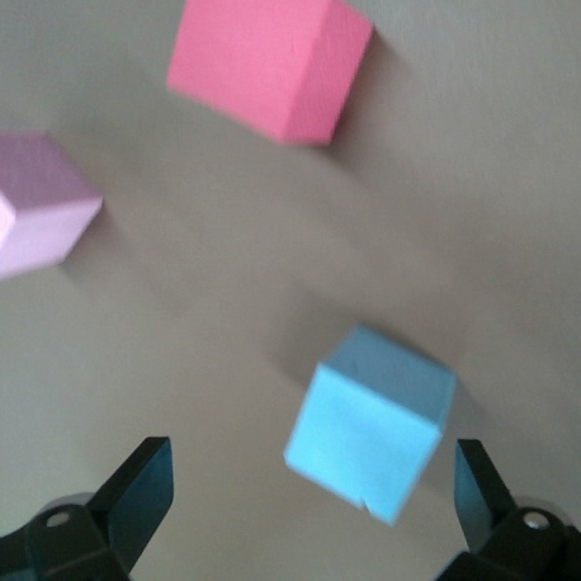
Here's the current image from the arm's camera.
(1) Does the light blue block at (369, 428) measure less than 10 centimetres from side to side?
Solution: yes
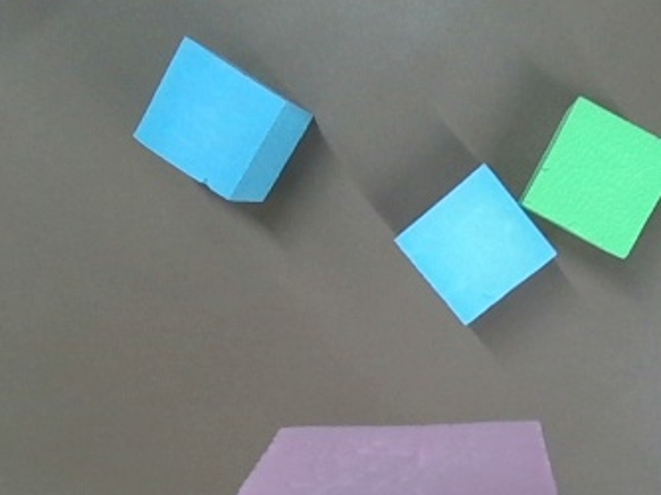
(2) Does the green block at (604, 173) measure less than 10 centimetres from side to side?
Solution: yes
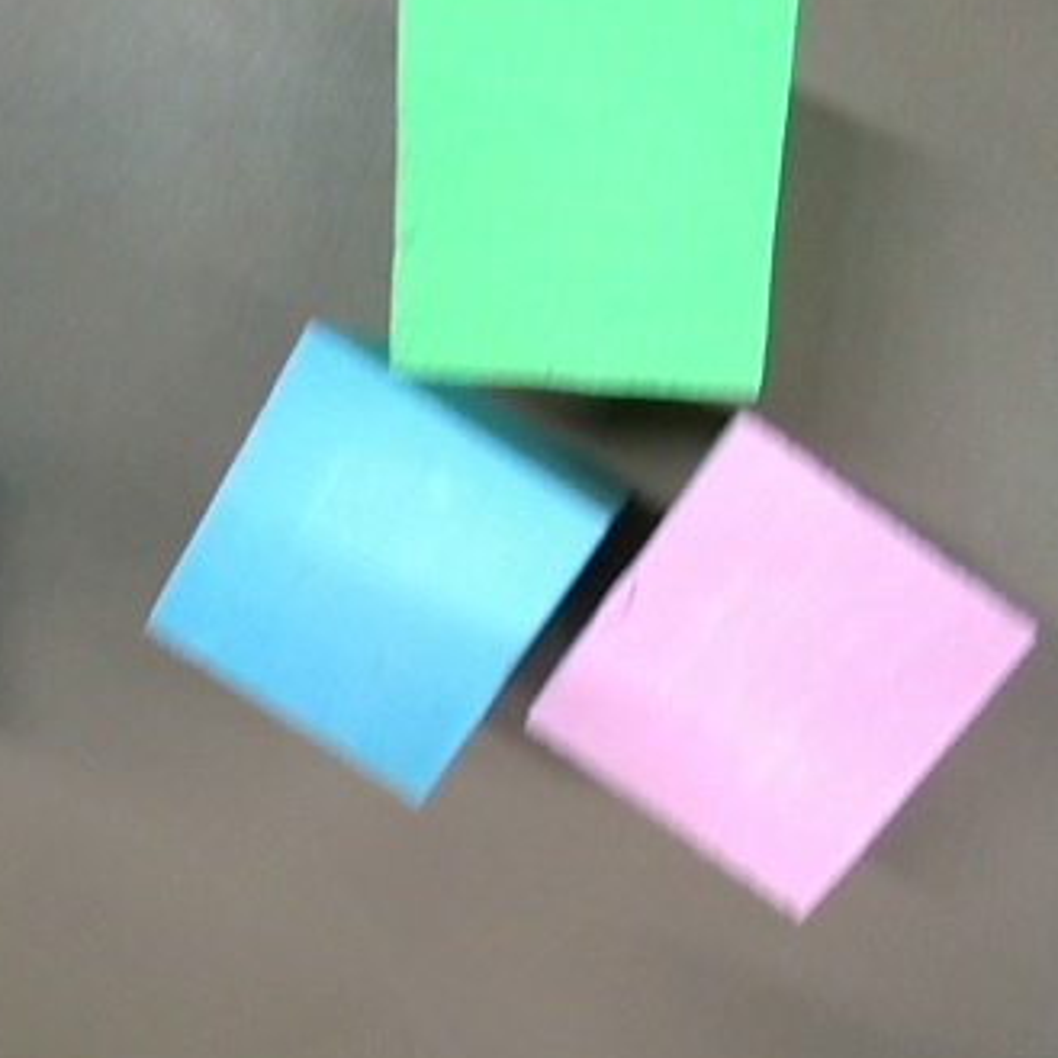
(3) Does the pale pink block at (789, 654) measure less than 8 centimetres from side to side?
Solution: yes
